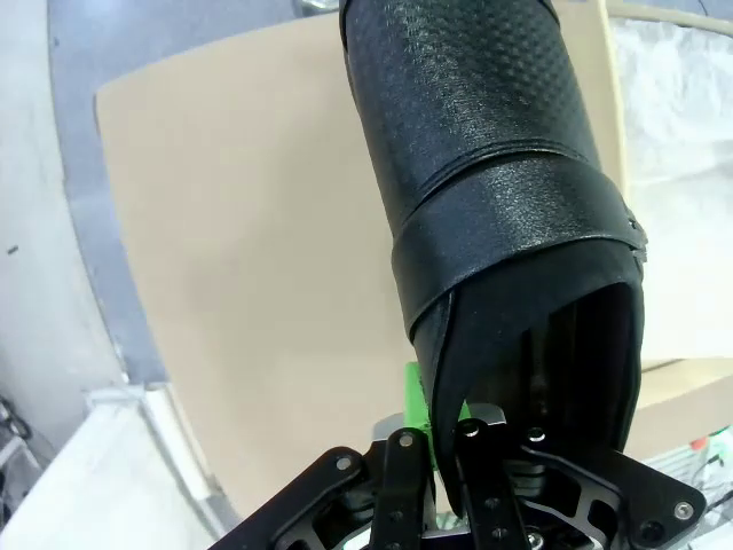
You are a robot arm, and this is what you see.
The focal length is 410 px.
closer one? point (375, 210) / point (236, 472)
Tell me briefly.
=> Comparing how far point (375, 210) and point (236, 472) are from the camera, the nearer is point (375, 210).
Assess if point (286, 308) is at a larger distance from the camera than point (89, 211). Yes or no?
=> no
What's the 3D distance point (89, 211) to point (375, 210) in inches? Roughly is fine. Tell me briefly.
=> The segment joining point (89, 211) and point (375, 210) has a length of 56 inches.
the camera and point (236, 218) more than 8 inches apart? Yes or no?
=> yes
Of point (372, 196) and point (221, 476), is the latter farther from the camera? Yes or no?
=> yes
